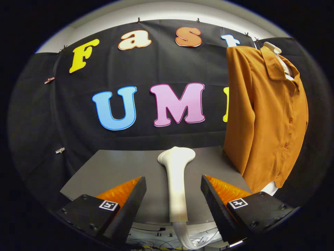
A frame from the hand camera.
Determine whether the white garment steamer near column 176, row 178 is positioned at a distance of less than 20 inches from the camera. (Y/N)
Y.
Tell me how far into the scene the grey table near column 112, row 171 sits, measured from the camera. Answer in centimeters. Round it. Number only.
32
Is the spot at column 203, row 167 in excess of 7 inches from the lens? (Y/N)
Y.
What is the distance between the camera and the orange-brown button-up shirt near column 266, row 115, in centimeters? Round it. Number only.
21
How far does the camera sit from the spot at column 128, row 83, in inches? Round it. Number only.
26
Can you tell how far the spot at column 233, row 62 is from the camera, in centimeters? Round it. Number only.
21
